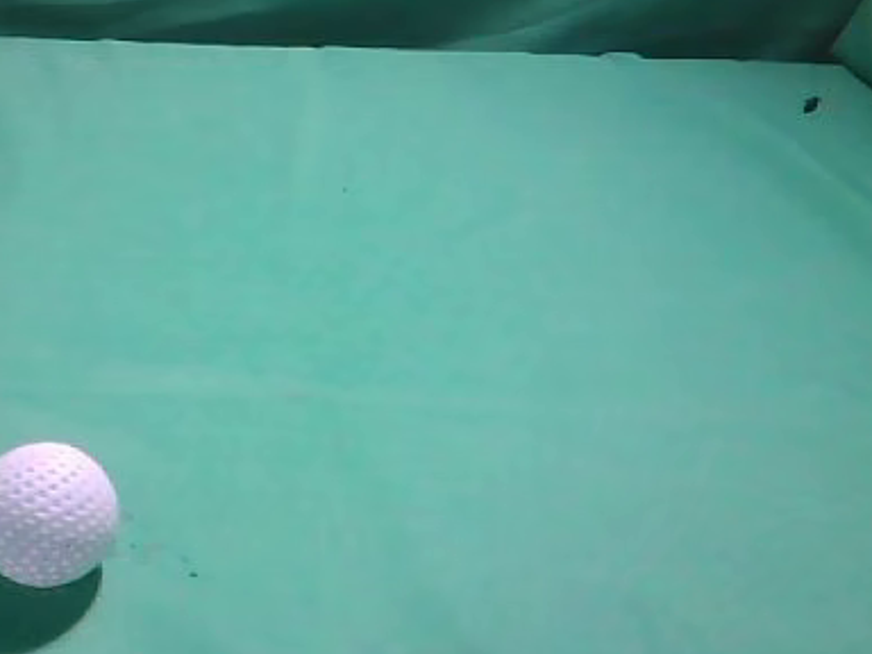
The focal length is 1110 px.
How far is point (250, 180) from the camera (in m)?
0.523
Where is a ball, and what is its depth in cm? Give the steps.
Location: (48, 512)
Edges: (46, 443), (46, 587)
Apparent span = 587 - 443 = 144 px
Real span ~ 3.9 cm
Depth = focal length * real span / apparent span = 1110 * 3.9 / 144 = 30.1 cm
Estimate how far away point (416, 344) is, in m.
0.415
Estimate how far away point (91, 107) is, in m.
0.590
